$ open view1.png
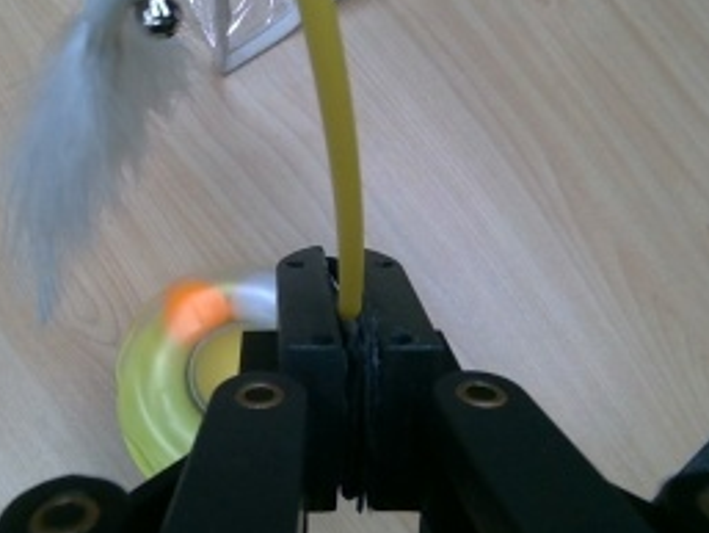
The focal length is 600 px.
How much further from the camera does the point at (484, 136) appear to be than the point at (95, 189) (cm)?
6.0 cm

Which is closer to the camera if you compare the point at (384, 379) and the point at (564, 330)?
the point at (384, 379)

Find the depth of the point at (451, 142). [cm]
32.1 cm

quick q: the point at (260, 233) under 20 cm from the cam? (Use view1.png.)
no

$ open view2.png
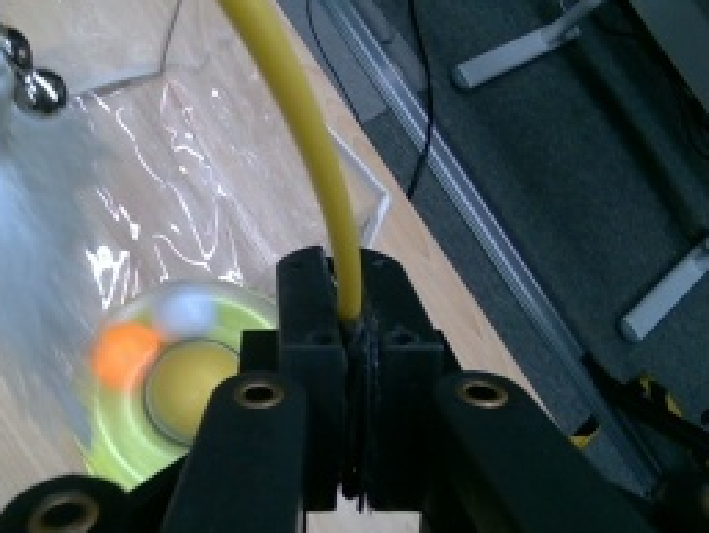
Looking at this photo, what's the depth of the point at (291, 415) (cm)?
6.9 cm

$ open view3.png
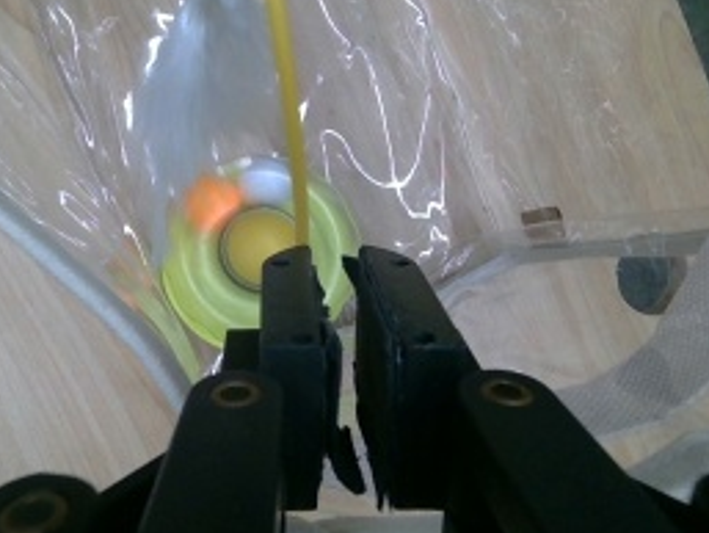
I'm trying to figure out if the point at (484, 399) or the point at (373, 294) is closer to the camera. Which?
the point at (484, 399)

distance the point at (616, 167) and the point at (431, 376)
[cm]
33.0 cm

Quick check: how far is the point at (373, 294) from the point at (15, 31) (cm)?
26.2 cm

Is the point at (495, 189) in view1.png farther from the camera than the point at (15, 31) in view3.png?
yes

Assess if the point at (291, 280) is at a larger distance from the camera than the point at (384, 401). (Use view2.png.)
yes

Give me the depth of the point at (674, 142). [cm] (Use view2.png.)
190.7 cm

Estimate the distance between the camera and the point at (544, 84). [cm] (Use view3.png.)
35.3 cm

